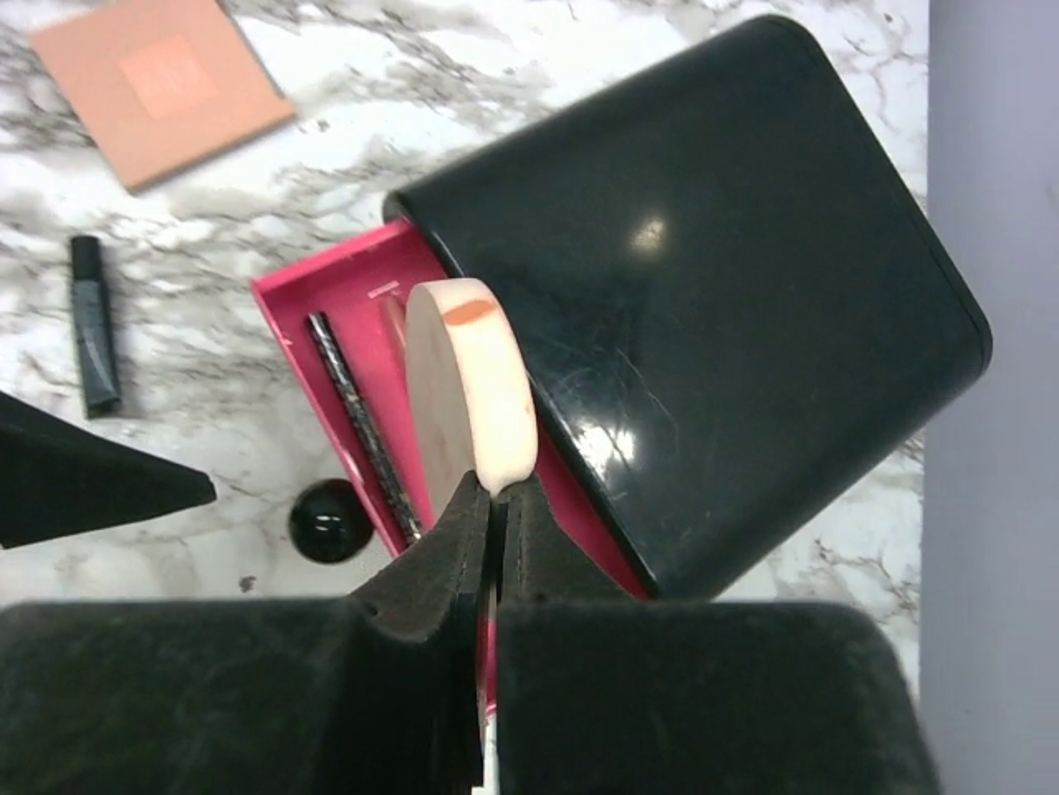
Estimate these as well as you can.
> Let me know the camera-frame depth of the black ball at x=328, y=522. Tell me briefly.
Its depth is about 22 cm.
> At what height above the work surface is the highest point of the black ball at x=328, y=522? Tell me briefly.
It reaches 16 cm.
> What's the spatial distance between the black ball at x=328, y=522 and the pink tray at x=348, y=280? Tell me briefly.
Roughly 9 cm in a straight line.
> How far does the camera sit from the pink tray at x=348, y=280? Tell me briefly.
Looks like 25 cm.
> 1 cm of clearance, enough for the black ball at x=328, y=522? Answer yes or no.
no
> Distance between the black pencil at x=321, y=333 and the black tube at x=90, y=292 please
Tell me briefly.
I get 18 cm.
